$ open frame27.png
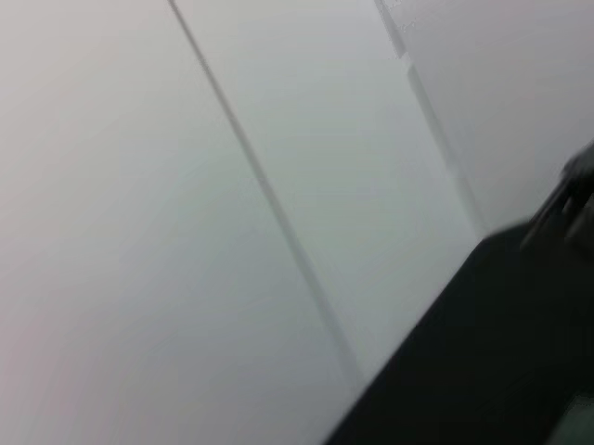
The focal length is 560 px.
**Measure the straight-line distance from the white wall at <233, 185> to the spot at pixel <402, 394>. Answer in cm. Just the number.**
25.1

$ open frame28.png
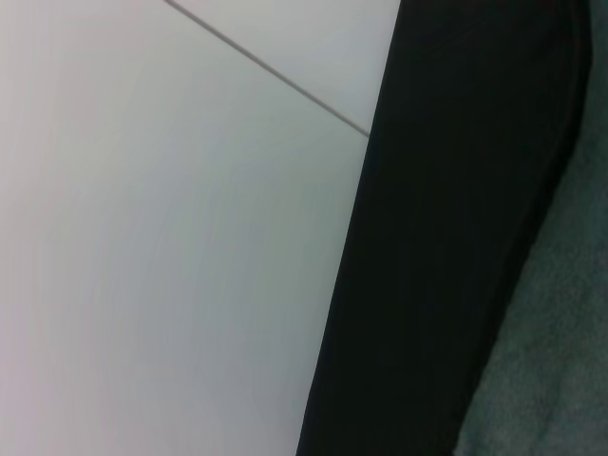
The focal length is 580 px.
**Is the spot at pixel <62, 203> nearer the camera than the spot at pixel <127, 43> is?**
Yes.

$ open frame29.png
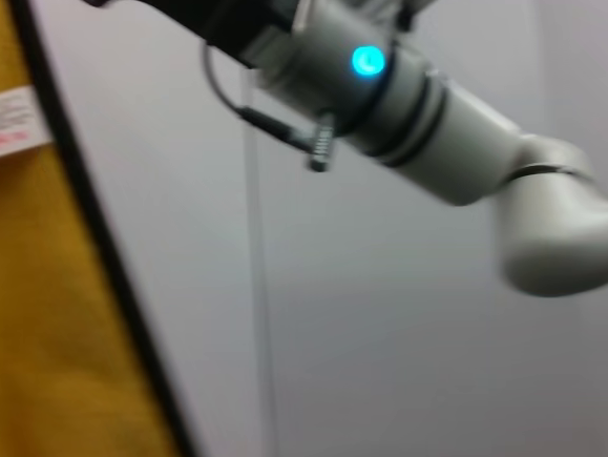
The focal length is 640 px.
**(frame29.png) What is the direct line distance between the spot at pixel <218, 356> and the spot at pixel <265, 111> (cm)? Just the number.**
34.7

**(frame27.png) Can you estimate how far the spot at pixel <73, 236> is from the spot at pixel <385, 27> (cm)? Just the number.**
56.1

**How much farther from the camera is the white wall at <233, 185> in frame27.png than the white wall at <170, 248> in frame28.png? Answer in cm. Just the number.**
15.0

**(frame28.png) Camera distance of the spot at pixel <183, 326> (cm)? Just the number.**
35.3

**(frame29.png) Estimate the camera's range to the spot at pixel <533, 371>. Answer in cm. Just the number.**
72.6

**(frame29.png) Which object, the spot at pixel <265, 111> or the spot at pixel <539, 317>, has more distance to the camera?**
spot at pixel <265, 111>

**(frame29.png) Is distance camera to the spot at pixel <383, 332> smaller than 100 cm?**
Yes.

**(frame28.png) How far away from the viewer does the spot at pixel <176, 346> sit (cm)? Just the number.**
34.8

